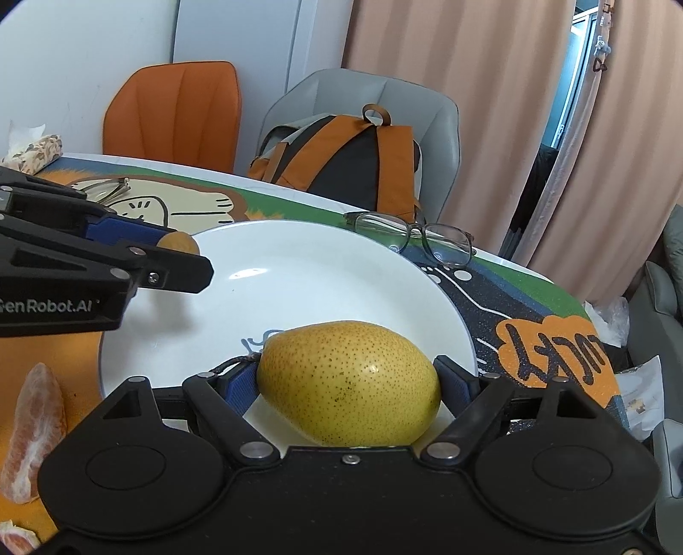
is the pear near x=348, y=382 more distant from the lens than pixel x=314, y=164
a) Yes
b) No
b)
Pixel x=440, y=188 is how far from the camera?
a) 60 centimetres
b) 29 centimetres
a)
Tell me the distance from the camera to pixel x=351, y=24.
a) 144 centimetres
b) 70 centimetres
c) 49 centimetres
d) 100 centimetres
d)
Pixel x=350, y=390: more than 20 centimetres from the lens or not?
a) No
b) Yes
a)
